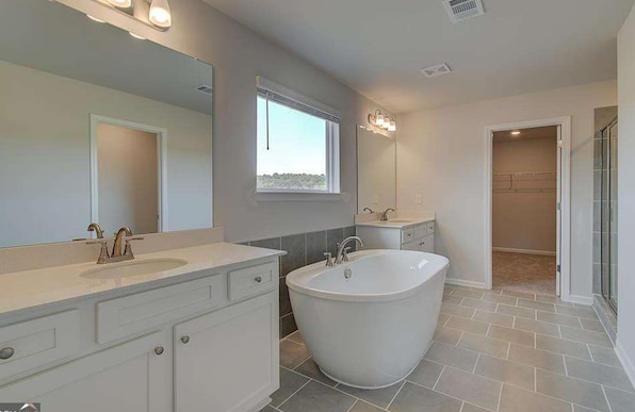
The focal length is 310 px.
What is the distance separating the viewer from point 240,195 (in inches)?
86.0

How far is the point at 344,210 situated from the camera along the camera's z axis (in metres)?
3.29

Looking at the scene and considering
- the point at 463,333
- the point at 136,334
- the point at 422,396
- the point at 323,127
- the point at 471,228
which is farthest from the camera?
the point at 471,228

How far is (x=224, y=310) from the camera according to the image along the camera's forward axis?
1429 millimetres

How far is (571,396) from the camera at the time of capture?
1.80 m

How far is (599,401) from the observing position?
175cm

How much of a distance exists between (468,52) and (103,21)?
8.58 ft

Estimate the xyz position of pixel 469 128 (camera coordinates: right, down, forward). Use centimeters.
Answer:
(197, -101, 397)

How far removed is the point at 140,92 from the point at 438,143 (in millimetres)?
3633

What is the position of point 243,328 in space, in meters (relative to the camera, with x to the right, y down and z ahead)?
(-0.37, 0.61, 1.52)

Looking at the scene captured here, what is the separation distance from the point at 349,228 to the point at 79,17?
2687 mm

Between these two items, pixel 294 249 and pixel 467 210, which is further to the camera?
pixel 467 210

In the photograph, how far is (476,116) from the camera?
392 cm

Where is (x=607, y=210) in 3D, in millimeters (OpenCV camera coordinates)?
(2817, 40, 2983)

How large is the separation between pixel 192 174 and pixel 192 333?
1.00 meters

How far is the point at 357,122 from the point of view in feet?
11.6

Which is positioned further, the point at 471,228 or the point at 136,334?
the point at 471,228

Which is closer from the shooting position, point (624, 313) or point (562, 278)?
point (624, 313)

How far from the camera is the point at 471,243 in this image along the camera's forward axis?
397cm

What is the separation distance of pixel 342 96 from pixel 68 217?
2.66m

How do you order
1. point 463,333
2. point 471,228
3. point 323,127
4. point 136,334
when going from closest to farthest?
point 136,334
point 463,333
point 323,127
point 471,228

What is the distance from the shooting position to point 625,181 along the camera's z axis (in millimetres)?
2019

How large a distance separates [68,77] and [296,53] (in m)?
1.71
